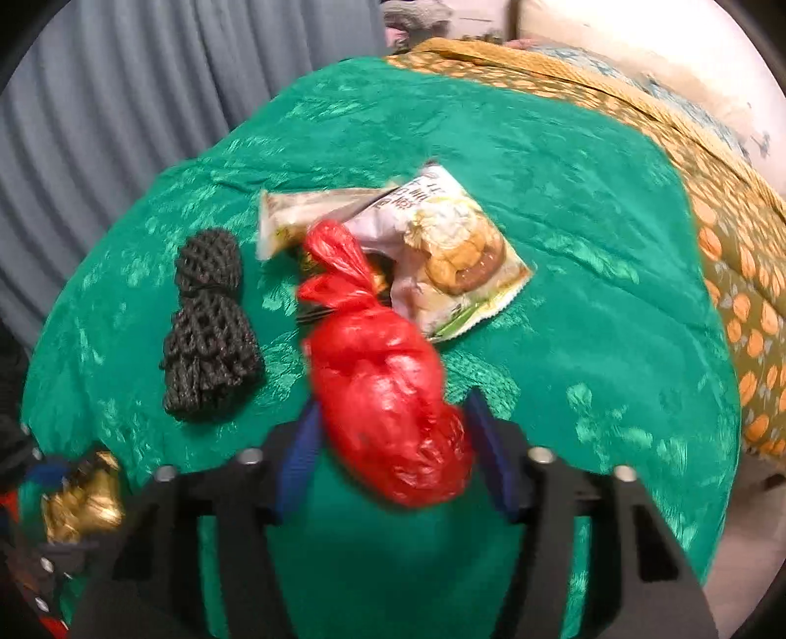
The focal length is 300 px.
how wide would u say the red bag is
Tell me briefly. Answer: About 4.6 cm across.
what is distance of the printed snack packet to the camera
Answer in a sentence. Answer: The printed snack packet sits about 13.1 cm away.
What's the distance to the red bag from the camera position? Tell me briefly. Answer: 9.5 cm from the camera.
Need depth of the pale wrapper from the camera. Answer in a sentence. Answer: The camera is 14.5 cm from the pale wrapper.
